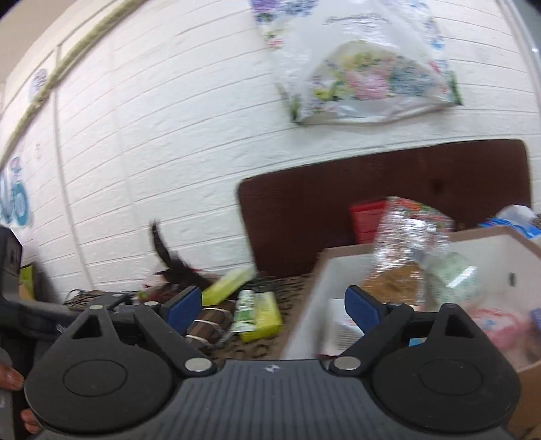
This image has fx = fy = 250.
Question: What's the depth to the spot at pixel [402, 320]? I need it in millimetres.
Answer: 74 mm

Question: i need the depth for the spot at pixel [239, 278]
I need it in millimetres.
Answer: 480 mm

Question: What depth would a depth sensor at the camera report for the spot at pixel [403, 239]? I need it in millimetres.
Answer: 306 mm

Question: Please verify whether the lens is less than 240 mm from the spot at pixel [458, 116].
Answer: no

